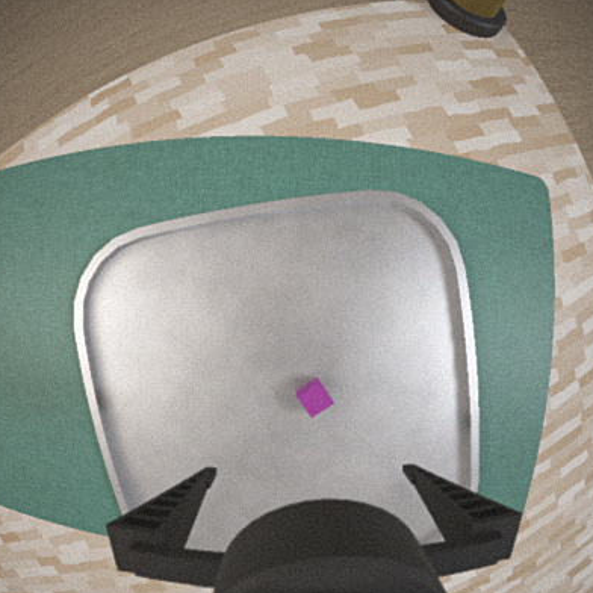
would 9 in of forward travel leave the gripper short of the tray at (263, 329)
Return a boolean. false
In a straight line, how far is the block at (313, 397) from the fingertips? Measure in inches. approx. 3 in
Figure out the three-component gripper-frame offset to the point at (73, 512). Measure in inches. left: 9 in; down: 4 in; forward: 3 in
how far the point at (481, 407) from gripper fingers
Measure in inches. approx. 7 in
